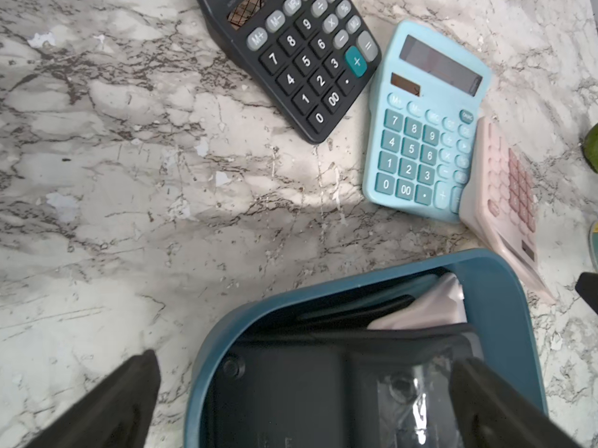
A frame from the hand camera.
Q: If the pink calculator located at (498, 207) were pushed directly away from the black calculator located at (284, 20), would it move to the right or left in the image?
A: Right
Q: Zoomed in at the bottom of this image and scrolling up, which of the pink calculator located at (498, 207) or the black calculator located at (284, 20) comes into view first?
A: The pink calculator
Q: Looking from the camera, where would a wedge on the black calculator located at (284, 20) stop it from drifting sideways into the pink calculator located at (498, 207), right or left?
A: Right
